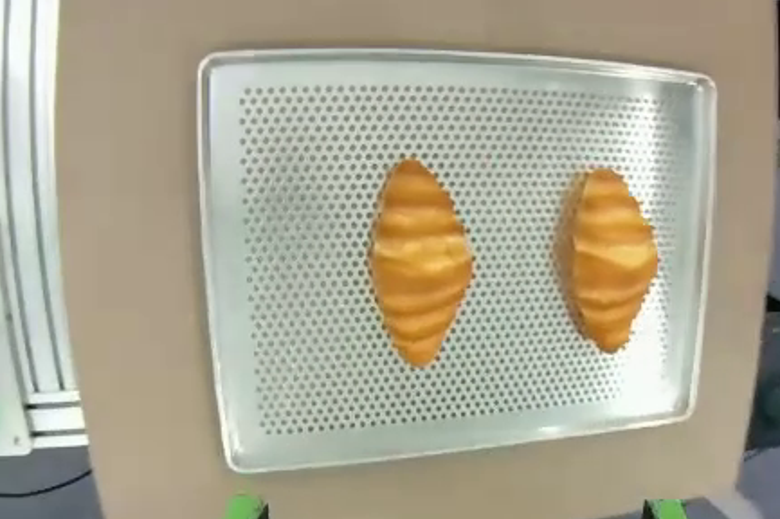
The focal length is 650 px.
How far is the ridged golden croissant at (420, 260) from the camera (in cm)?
46.4
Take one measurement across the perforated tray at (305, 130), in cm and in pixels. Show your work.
True size ≈ 30.8 cm
Edge pixels: (456, 53), (456, 449)
Size in the image = 449 - 53 = 396 px
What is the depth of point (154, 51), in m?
0.39
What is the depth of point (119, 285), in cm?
42.7
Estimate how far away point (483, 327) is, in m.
0.51
